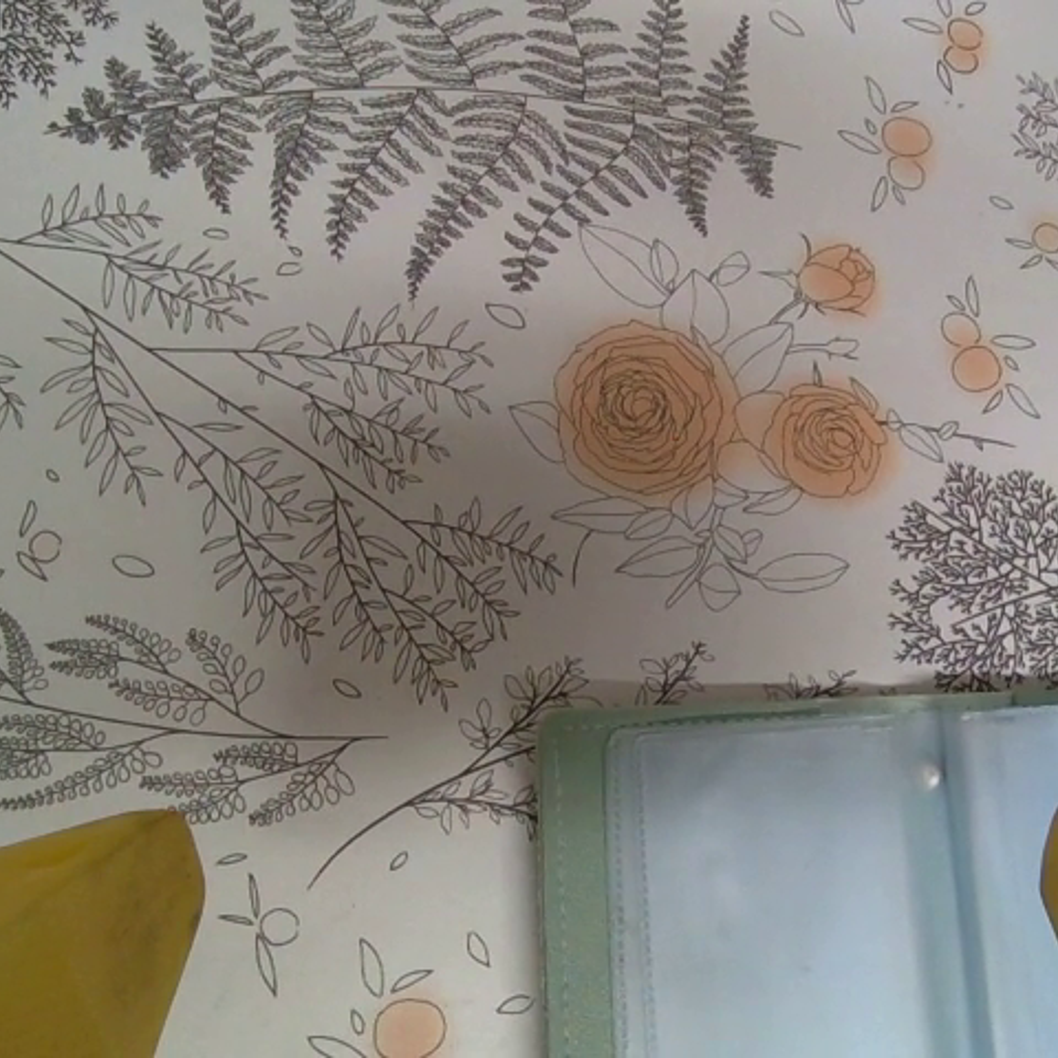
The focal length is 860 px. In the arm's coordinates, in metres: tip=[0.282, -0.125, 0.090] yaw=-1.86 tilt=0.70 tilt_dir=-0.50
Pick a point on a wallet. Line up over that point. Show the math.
Wallet: pixel (580, 884)
Where the gripper would land: (554, 798)
Gap right in the picture ≈ 0.005 m
Gap up in the picture ≈ -0.016 m
Picture right, in the arm's axes = (cos(yaw), sin(yaw)) = (cos(-1.86), sin(-1.86)) = (-0.285, -0.958)
Picture up, in the arm's axes = (-sin(yaw), cos(yaw)) = (0.958, -0.285)
Move = gap right * picture right + gap up * picture up = 0.005 * (-0.285, -0.958) + (-0.016) * (0.958, -0.285) = (-0.017, 0.000) m
Goal = tip + move = (0.282, -0.125) + (-0.017, 0.000) = (0.265, -0.125) m
Distance to move = sqrt((-0.017)^2 + 0.000^2) = 0.017 m
Lined up before moving (within 0.02 m)? 0.017 < 0.02, so yes
